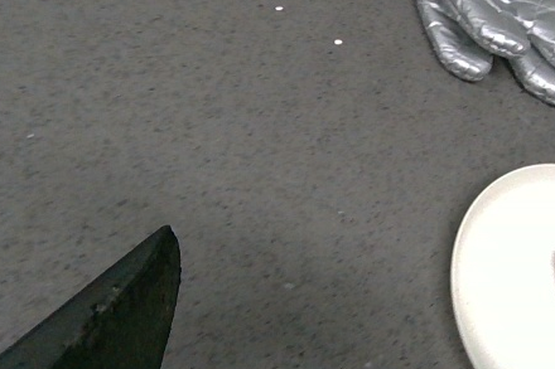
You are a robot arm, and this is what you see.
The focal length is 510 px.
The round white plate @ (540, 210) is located 0.288 m from the end effector's fingertips.
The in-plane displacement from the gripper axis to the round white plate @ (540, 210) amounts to 0.135 m to the right and 0.149 m down.
